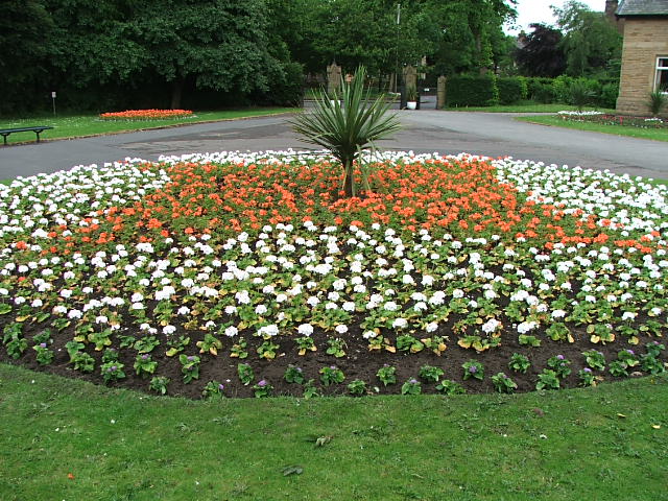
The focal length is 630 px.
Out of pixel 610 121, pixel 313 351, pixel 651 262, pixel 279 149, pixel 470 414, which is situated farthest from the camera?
pixel 610 121

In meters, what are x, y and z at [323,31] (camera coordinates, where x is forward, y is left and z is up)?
(43.88, 0.76, 15.22)

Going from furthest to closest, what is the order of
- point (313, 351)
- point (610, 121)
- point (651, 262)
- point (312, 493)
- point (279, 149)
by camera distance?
point (610, 121) > point (279, 149) > point (651, 262) > point (313, 351) > point (312, 493)

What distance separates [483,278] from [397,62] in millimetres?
39804

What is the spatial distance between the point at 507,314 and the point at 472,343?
2.02ft

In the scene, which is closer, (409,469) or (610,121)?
(409,469)

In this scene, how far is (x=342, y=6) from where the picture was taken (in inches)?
1729

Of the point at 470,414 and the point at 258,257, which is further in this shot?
the point at 258,257

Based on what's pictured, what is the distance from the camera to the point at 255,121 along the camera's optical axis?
25.1 metres

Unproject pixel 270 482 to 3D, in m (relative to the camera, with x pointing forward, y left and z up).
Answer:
(3.11, 0.31, -1.14)

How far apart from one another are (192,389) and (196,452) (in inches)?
30.8

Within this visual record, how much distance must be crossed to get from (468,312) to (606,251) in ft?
7.02

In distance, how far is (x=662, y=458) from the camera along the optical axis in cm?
327

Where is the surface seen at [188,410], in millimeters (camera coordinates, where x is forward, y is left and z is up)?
(3770, 871, -958)

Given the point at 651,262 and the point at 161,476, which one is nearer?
the point at 161,476

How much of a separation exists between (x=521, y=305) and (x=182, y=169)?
650 centimetres

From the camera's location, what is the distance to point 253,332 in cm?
485

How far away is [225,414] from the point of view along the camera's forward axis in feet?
12.2

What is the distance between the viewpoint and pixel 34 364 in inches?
176

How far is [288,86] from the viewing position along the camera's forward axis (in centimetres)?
3547

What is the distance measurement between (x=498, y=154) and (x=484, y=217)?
267 inches

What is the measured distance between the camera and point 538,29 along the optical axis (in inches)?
2255

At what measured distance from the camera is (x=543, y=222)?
7.35 metres
